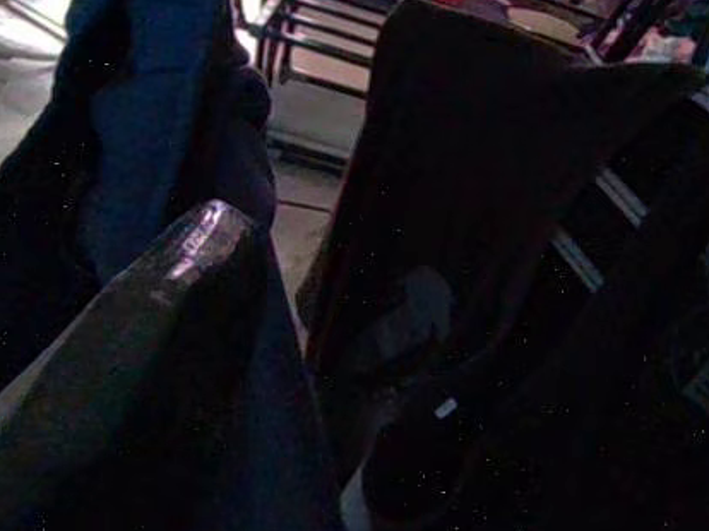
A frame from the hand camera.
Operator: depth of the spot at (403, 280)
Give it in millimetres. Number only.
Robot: 441
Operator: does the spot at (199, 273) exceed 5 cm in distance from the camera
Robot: Yes
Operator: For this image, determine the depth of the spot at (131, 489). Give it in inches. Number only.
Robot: 2.8
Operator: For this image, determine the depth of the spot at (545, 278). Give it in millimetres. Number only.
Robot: 326
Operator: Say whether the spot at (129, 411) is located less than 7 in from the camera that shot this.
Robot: Yes
